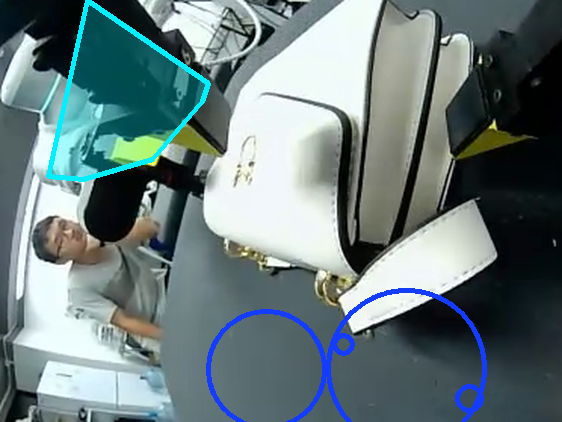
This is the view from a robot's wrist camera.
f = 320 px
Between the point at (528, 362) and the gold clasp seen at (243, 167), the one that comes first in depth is the point at (528, 362).
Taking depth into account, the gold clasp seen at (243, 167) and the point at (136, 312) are 137.4 cm apart.
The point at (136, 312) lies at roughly 129.2 cm from the camera.
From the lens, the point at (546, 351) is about 6.8 cm away.
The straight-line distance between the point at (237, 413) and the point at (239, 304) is 10.2 cm.
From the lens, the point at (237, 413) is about 24.3 cm away.
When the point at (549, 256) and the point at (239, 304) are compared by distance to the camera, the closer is the point at (549, 256).
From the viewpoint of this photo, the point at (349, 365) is 14.6 cm away.
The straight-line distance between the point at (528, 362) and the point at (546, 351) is 0.8 cm.
